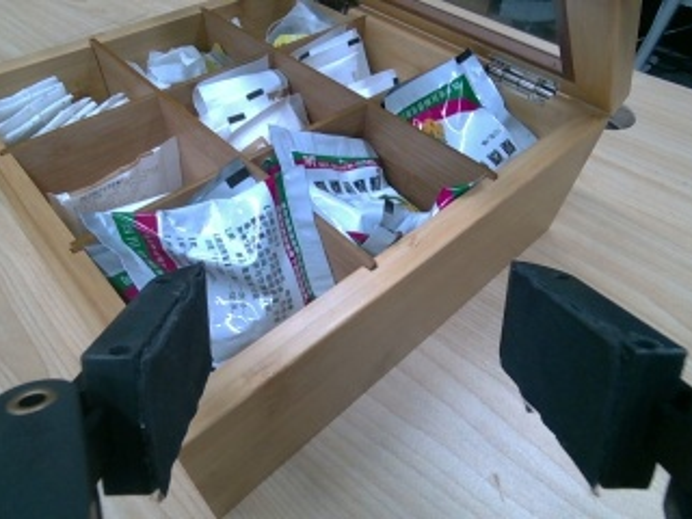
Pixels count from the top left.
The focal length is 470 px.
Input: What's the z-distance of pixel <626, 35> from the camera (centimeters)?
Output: 20.3 cm
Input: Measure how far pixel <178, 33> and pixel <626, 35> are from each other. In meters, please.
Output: 0.232 m
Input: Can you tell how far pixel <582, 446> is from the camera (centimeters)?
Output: 7.6 cm
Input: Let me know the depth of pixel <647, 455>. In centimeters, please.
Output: 7.1 cm
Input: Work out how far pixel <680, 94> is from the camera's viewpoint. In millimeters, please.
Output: 392 mm
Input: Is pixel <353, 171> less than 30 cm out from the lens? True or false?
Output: true
